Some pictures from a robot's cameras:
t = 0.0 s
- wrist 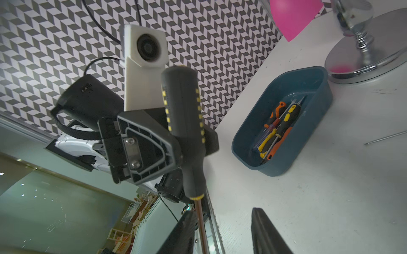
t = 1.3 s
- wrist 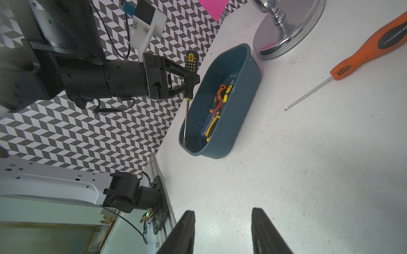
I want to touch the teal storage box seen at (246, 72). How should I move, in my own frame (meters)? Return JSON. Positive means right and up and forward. {"right_m": 0.060, "up_m": 0.063, "forward_m": 0.220}
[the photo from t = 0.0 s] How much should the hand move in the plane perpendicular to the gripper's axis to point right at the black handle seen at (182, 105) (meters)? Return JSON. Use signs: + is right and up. {"right_m": -0.019, "up_m": 0.063}
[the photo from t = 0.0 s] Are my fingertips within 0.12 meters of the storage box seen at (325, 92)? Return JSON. {"value": false}
